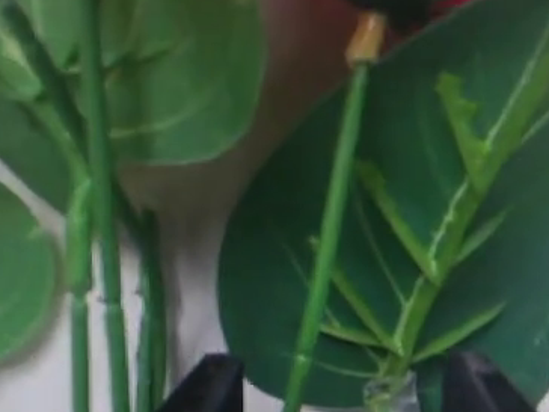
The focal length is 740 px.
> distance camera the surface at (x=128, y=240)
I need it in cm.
15 cm.
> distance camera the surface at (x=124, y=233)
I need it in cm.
15 cm.
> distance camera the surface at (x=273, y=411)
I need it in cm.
15 cm.
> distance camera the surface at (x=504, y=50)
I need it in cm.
11 cm.
